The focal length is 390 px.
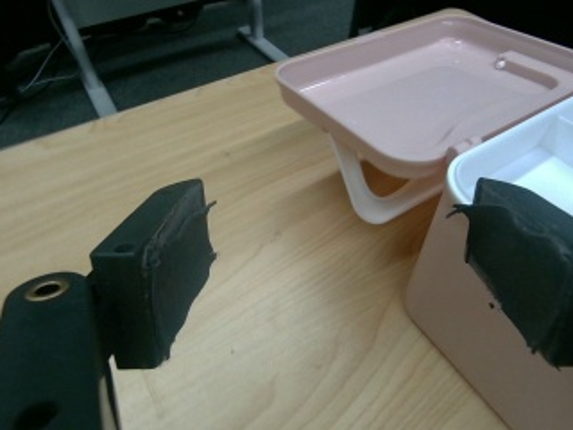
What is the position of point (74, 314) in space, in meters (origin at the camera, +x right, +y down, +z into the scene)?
(-0.034, 0.016, 0.064)

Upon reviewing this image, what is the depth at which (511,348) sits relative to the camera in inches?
7.64

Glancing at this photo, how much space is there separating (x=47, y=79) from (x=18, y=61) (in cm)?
20.8

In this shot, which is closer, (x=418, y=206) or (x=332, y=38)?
(x=418, y=206)

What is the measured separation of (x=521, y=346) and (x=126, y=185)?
1.105ft

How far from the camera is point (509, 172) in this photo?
223 millimetres

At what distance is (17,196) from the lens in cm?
36.3

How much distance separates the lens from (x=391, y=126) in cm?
27.8

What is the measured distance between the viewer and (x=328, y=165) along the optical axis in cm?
38.3

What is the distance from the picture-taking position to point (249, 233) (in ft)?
1.082

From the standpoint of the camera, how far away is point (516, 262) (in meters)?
0.081

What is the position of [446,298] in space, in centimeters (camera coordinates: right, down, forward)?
(9.5, 5.0, 22.4)

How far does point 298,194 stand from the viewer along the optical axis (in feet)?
1.177

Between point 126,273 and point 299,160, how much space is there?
327 mm

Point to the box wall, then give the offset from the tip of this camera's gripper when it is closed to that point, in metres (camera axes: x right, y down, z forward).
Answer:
(471,303), offset (0.090, 0.053, 0.099)

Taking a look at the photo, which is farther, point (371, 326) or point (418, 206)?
point (418, 206)

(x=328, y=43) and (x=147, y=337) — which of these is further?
(x=328, y=43)

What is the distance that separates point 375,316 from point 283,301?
0.067 metres
